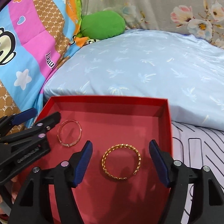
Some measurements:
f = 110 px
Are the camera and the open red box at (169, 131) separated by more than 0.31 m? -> No.
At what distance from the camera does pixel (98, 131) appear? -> Close to 0.195 m.
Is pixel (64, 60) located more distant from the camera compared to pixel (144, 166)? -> Yes.
